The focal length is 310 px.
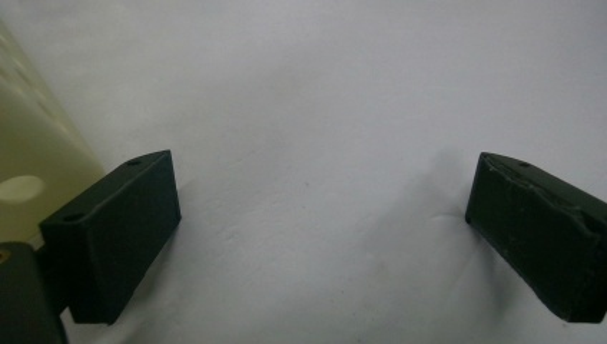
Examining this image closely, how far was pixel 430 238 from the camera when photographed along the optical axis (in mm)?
96

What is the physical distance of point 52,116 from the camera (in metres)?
0.084

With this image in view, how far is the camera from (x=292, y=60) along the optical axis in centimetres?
12.4

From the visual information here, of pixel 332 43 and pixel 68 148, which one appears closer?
pixel 68 148

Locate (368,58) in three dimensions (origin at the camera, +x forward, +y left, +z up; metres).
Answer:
(0.126, -0.026, 0.046)

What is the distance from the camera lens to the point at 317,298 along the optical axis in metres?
0.088

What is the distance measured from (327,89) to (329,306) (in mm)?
76

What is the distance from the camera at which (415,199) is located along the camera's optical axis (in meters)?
0.101

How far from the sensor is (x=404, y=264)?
0.303 feet

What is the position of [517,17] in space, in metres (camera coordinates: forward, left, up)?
(0.139, -0.096, 0.070)

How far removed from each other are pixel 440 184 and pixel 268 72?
76 millimetres

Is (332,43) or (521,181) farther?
(332,43)

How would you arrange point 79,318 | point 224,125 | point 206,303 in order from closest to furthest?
point 79,318 → point 206,303 → point 224,125

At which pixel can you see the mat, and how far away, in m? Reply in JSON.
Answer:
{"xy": [322, 108], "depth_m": 0.115}

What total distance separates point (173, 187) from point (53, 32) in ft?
0.330

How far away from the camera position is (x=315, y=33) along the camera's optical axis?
13.1 centimetres

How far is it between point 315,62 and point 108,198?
3.56 inches

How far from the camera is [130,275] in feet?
0.227
